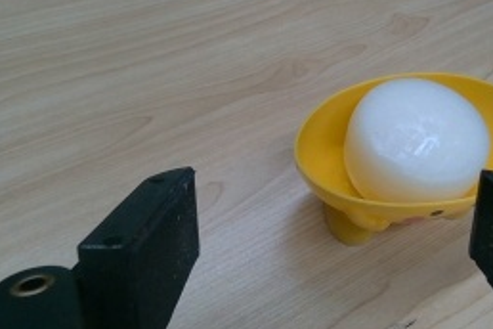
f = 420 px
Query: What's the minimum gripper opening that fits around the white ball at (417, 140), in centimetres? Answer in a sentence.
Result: Measured across, the white ball at (417, 140) comes to 6.4 cm.
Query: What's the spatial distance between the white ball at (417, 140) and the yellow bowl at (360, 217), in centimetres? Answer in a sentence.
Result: The distance separating the white ball at (417, 140) and the yellow bowl at (360, 217) is roughly 4.2 cm.
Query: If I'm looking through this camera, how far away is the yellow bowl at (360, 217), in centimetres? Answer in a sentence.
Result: The yellow bowl at (360, 217) is at a depth of 18.5 cm.
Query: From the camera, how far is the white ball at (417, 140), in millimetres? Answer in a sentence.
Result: Along the camera's viewing axis, the white ball at (417, 140) is 182 mm out.
